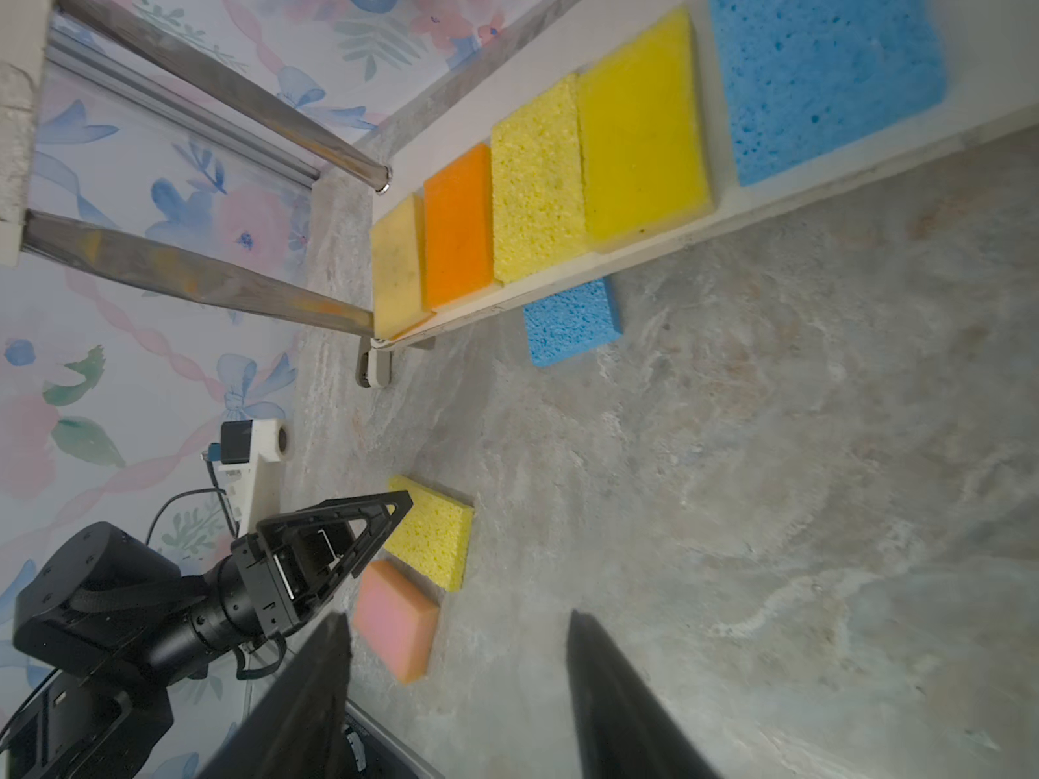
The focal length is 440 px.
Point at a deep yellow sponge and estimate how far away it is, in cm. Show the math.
Location: (648, 190)
Opposite edges: (628, 43), (652, 233)
Apparent size = sqrt((652 - 628)^2 + (233 - 43)^2) = 192 px
Real size ≈ 11.6 cm
Distance = focal length * real size / apparent size = 440 * 11.6 / 192 = 26.6 cm
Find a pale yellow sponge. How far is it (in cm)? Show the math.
Location: (427, 542)
Opposite edges: (410, 565), (441, 495)
Apparent size = sqrt((441 - 410)^2 + (565 - 495)^2) = 77 px
Real size ≈ 8.0 cm
Distance = focal length * real size / apparent size = 440 * 8.0 / 77 = 45.7 cm
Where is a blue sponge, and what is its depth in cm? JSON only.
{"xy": [830, 69], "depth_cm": 20.3}
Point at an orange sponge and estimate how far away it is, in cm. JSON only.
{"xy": [397, 615], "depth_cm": 44.0}
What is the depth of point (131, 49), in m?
0.324
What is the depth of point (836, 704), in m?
0.234
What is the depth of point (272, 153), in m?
0.741
